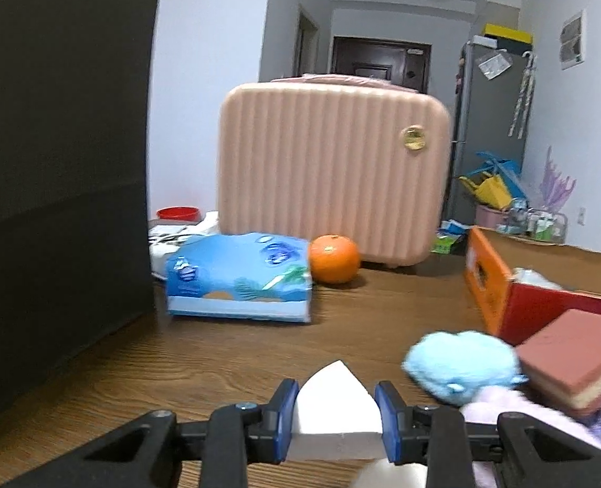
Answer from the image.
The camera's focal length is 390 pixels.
**Locate the blue plush and estimate the distance from the camera (inches). Don't guess: give "unknown" if it isn't shown.**
column 462, row 364, 10 in

